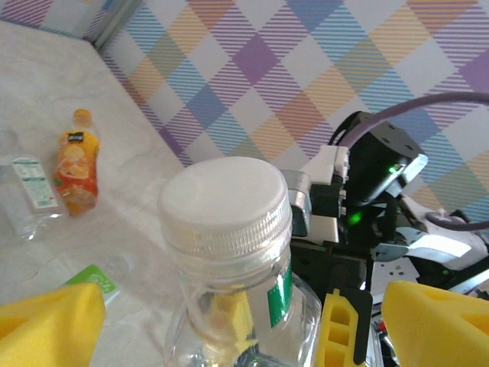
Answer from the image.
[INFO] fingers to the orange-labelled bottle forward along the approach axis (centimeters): 31
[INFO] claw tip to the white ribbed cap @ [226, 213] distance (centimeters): 3
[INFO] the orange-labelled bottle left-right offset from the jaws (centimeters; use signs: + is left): 23
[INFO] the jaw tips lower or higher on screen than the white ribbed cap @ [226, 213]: lower
